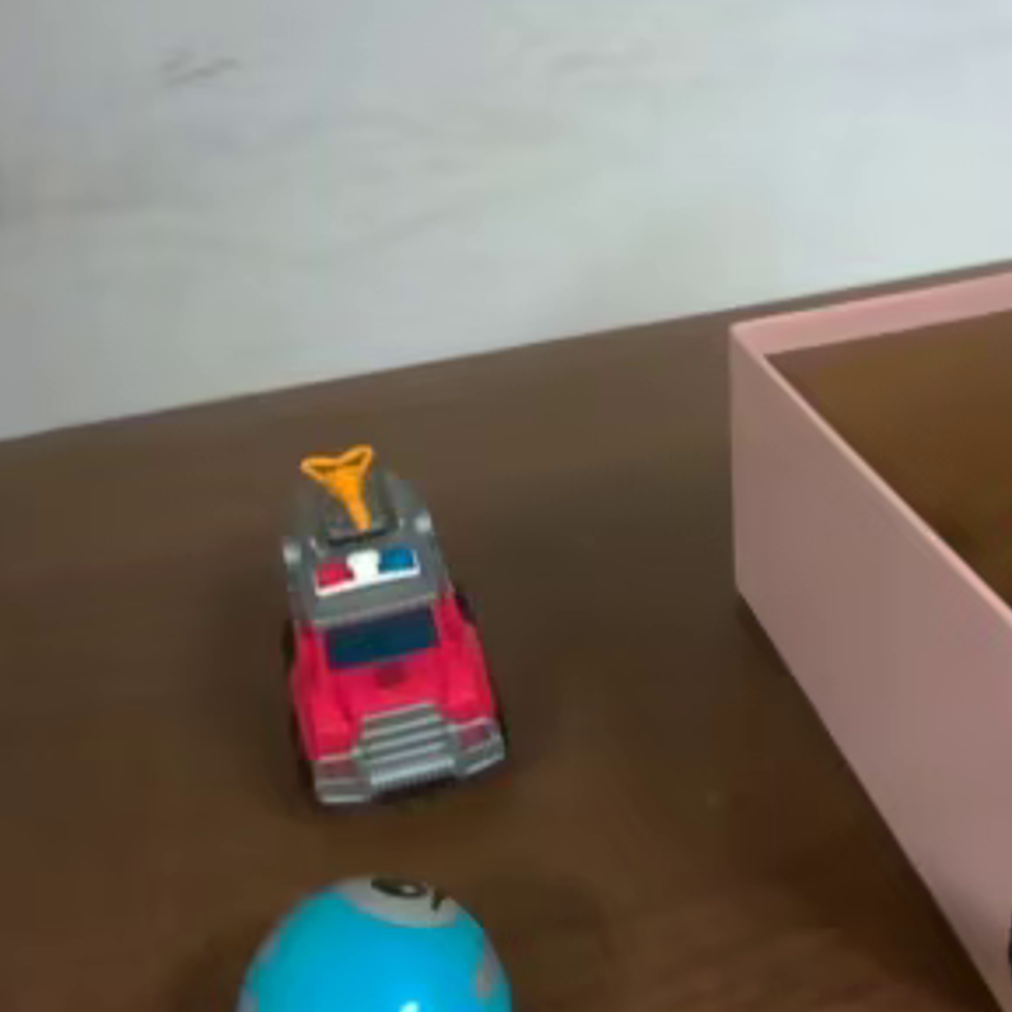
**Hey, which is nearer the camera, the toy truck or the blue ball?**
The blue ball.

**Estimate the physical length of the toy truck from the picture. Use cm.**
About 10.7 centimetres.

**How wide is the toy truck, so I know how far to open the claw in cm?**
About 5.6 centimetres.

